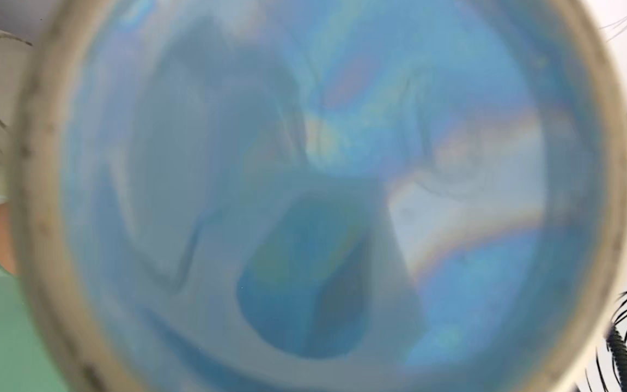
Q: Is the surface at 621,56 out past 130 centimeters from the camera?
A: Nope
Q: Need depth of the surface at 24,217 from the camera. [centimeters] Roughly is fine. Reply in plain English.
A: The surface at 24,217 sits 6 centimeters from the camera.
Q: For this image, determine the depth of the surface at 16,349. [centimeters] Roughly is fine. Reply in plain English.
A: Seen from the camera, the surface at 16,349 lies at a depth of 28 centimeters.
